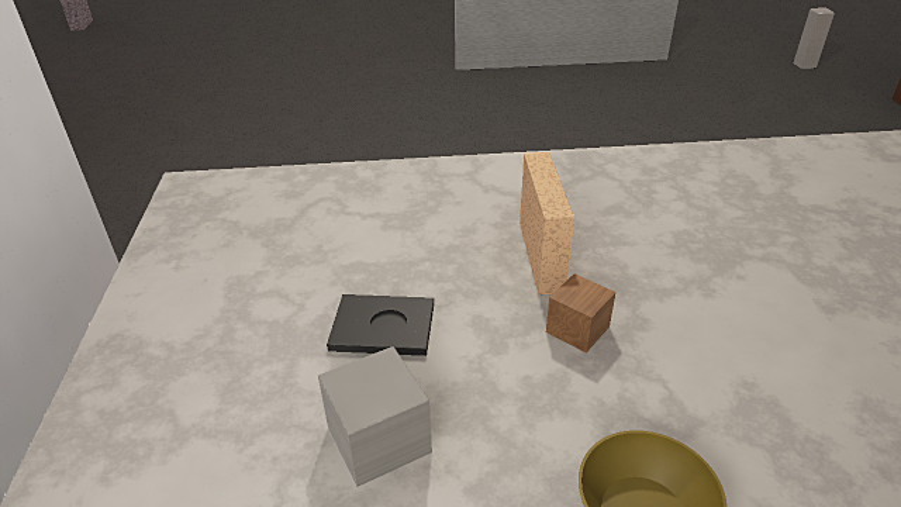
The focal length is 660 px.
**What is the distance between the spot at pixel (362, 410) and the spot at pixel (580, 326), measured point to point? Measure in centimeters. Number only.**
19.3

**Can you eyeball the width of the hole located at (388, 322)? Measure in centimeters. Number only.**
3.1

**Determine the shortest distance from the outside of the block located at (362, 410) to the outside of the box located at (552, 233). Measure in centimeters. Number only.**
16.5

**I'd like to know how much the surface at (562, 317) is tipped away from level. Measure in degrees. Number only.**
90

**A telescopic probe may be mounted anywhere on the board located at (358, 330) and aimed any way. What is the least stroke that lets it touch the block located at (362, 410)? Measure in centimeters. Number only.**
4.5

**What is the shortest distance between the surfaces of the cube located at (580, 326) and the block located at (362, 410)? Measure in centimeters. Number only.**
13.8

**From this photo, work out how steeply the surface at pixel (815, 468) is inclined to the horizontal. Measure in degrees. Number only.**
0

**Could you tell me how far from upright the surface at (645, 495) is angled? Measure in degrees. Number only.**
90

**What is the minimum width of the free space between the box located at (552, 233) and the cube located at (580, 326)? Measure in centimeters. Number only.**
1.8

